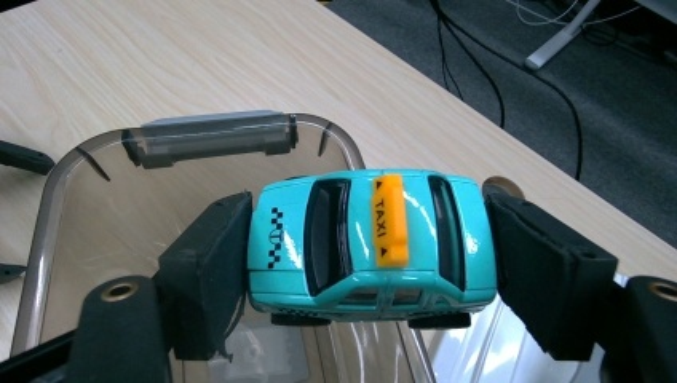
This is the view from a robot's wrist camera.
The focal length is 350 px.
* **gripper opening for the teal toy taxi:** 4 cm
* **the teal toy taxi length:** 6 cm
